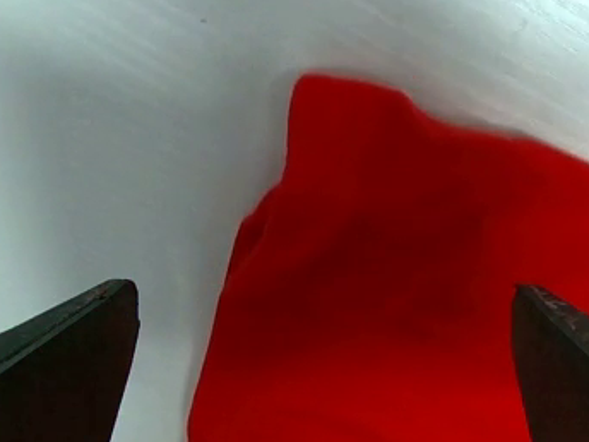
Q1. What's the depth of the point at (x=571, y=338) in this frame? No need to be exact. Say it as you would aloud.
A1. Eleven centimetres.

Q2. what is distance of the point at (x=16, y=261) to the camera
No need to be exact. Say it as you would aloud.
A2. Nineteen centimetres.

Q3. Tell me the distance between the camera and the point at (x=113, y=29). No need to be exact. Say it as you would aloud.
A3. Fifteen centimetres.

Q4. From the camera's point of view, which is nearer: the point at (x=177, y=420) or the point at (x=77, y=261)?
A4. The point at (x=77, y=261).

